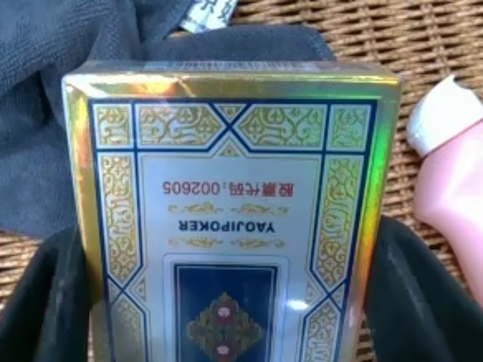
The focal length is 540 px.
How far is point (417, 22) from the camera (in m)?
0.234
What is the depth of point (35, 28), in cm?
17.8
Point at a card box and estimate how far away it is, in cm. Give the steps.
Position in the image: (224, 257)
Opposite edges: (86, 257), (371, 262)
Apparent span = √((371 - 86)² + (262 - 257)²) = 285 px
Real span ≈ 6.1 cm
Distance = focal length × real span / apparent span = 540 × 6.1 / 285 = 11.6 cm
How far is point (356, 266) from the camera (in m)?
0.115
